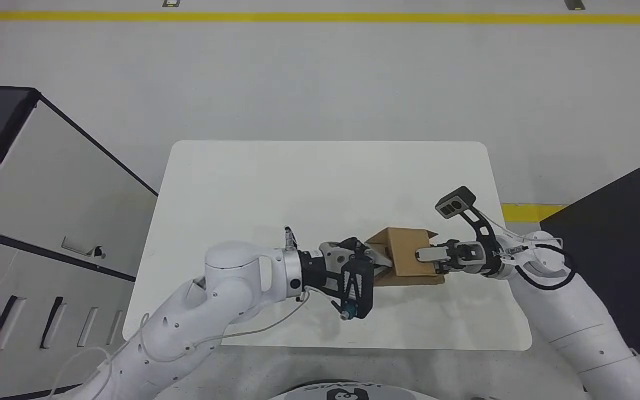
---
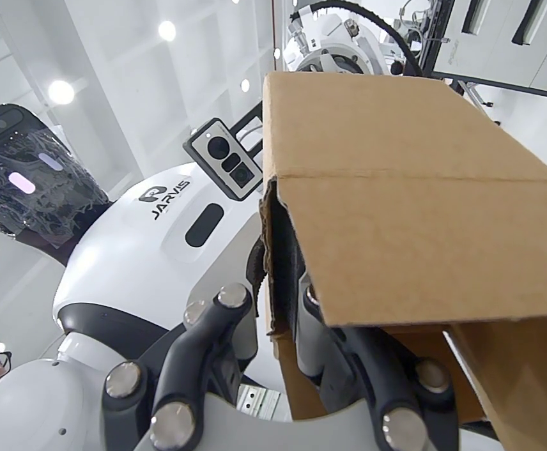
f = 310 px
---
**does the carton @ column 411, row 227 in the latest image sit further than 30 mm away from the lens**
yes

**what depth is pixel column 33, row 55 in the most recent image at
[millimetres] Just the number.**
2867

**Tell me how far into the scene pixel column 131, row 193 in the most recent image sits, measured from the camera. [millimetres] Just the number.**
408

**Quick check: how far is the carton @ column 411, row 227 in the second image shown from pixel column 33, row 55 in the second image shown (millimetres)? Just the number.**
3937

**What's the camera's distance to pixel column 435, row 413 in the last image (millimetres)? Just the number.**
62

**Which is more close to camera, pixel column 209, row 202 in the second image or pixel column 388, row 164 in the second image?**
pixel column 388, row 164 in the second image

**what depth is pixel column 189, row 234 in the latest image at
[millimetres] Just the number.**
362

